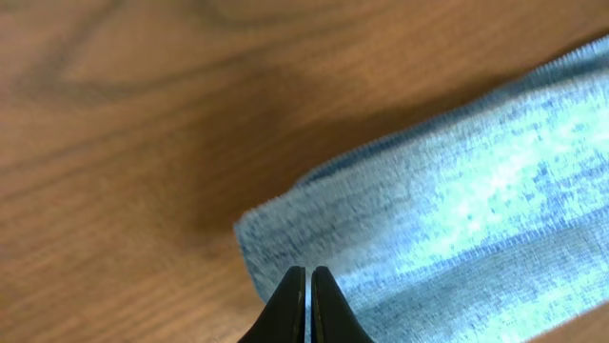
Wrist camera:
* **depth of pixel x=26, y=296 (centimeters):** 14.4
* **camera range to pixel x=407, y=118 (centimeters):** 17.0
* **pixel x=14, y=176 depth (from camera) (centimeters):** 15.2
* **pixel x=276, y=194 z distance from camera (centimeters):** 15.9
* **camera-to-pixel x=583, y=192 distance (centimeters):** 15.3
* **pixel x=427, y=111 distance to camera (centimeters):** 17.2
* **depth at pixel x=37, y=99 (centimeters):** 15.9
